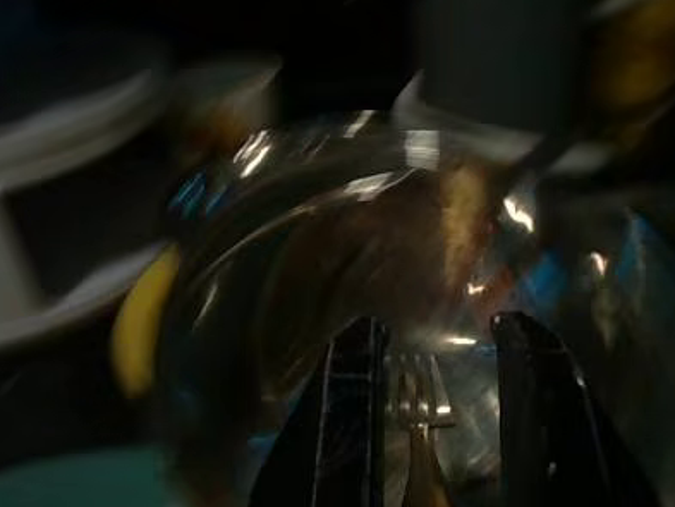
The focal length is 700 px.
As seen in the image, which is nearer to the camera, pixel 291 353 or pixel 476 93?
pixel 291 353

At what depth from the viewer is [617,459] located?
0.250 ft

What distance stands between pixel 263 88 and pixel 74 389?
0.242 meters

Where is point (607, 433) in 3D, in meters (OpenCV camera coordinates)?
(0.031, 0.021, 0.079)

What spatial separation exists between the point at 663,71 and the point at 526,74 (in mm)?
144

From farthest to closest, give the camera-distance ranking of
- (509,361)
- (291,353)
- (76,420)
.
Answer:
(76,420) > (291,353) > (509,361)

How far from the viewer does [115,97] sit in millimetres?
387

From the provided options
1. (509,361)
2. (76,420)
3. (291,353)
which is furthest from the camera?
(76,420)

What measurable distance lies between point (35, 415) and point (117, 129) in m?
0.153

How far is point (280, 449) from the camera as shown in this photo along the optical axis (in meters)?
0.080

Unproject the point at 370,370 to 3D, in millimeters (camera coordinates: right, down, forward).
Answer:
(4, 15, 91)

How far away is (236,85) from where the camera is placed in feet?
1.660

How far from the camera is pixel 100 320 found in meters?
0.403

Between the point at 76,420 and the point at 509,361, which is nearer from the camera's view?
the point at 509,361

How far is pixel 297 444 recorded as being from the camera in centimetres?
8.0

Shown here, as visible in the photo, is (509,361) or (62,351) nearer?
(509,361)

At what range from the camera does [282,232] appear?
160 millimetres

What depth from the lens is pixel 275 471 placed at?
0.077 metres

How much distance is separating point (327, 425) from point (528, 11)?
15.67 inches

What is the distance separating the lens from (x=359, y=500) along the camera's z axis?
0.233ft

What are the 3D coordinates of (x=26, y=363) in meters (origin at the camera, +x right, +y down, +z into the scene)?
(-0.168, 0.059, 0.385)

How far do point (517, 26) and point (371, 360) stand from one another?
0.381m
